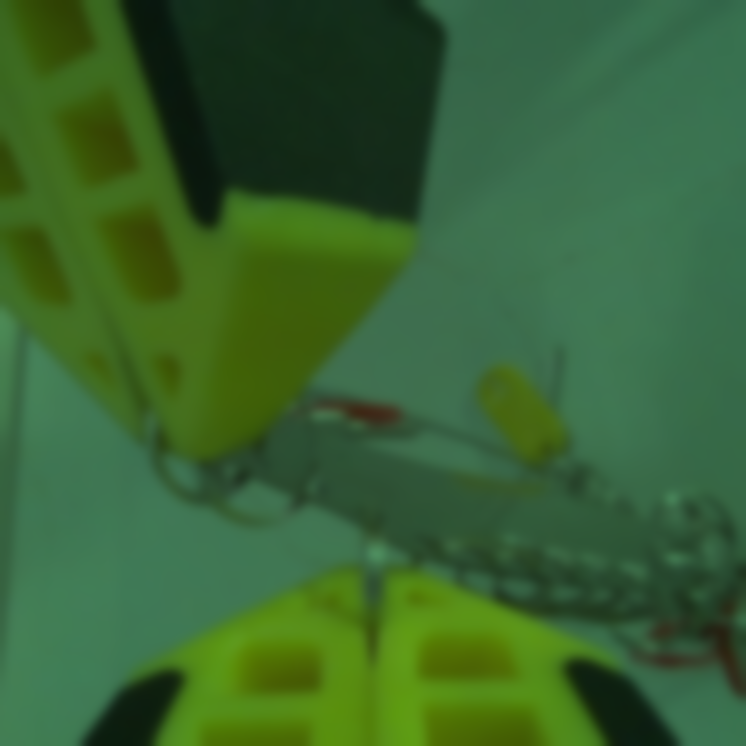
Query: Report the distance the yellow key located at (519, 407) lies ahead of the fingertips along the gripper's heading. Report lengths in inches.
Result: 6.1
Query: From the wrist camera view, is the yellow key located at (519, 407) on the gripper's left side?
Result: no
